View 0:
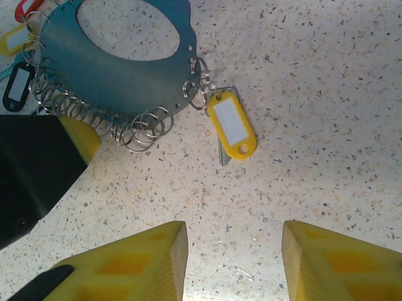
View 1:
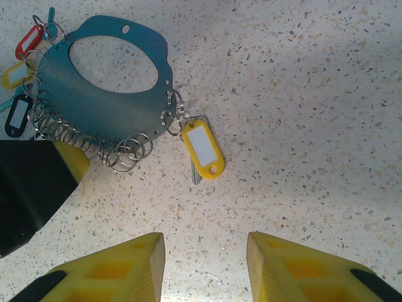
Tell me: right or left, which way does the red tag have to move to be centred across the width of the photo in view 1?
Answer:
right
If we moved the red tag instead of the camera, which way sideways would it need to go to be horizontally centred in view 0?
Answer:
right
